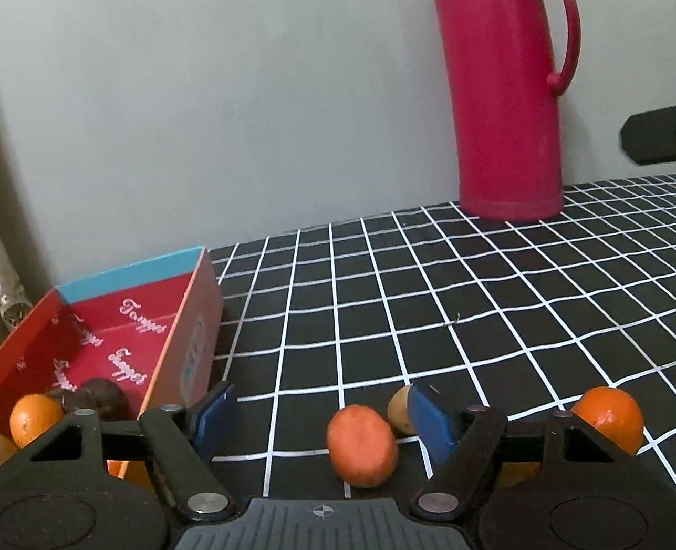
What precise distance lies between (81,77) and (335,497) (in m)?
0.574

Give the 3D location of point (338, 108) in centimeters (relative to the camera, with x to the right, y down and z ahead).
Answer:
(0.2, -20.7, 45.6)

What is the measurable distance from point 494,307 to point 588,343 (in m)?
0.075

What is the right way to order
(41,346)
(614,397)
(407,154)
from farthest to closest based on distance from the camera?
(407,154), (41,346), (614,397)

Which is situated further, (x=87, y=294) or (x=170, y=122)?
(x=170, y=122)

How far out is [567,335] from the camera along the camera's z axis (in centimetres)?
22.2

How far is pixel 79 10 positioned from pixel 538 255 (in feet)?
2.115

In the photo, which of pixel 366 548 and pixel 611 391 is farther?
pixel 611 391

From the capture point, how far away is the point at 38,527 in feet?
0.129

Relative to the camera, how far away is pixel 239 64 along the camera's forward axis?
0.425m

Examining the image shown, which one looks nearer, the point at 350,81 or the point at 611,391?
the point at 611,391

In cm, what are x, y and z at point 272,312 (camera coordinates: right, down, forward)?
(-5.3, 3.0, 31.4)

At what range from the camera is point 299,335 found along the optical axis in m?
0.281

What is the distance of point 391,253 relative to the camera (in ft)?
1.236

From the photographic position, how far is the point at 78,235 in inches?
19.77

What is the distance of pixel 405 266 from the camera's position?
1.140 feet

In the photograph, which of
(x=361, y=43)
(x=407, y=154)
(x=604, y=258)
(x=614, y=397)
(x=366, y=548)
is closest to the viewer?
(x=366, y=548)

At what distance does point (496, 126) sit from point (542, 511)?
39.0 centimetres

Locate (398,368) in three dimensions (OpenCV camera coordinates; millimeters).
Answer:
(37, 56, 230)

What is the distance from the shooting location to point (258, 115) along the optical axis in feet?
1.490

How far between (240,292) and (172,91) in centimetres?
28.9

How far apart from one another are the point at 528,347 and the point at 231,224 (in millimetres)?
406

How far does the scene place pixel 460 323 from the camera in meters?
0.259
